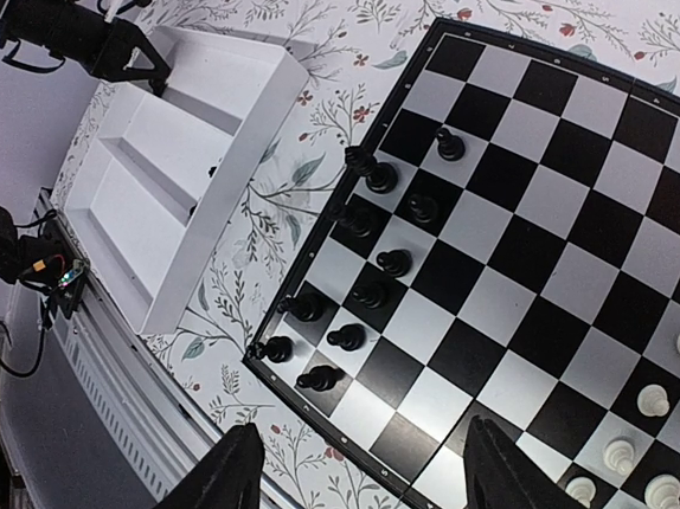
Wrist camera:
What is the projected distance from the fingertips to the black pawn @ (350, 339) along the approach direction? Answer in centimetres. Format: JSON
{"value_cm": 11.7}
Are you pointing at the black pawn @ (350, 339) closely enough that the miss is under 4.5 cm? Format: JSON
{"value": false}
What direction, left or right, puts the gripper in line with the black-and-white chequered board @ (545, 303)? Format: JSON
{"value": "right"}
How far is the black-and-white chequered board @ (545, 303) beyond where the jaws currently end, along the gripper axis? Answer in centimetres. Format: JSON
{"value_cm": 9.3}
